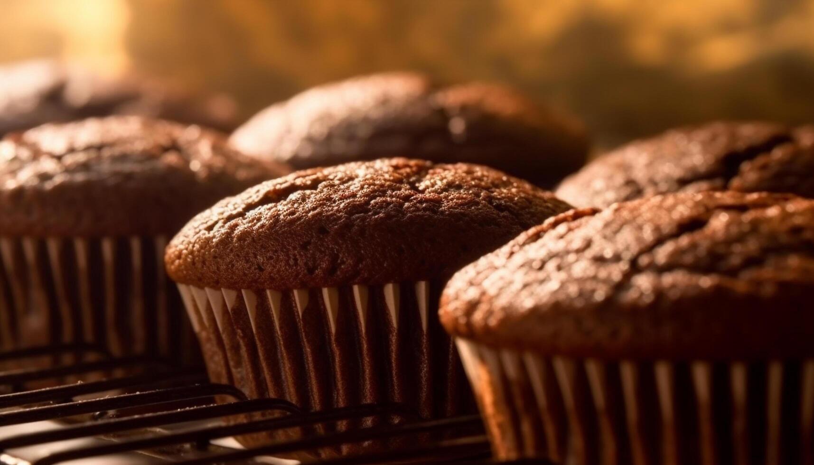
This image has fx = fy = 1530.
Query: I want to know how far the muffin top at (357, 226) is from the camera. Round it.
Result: That's 10 inches.
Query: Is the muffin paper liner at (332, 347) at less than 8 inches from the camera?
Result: Nope
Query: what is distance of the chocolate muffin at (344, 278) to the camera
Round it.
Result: Roughly 10 inches from the viewpoint.
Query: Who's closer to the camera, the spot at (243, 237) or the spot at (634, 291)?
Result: The spot at (634, 291) sits closer.
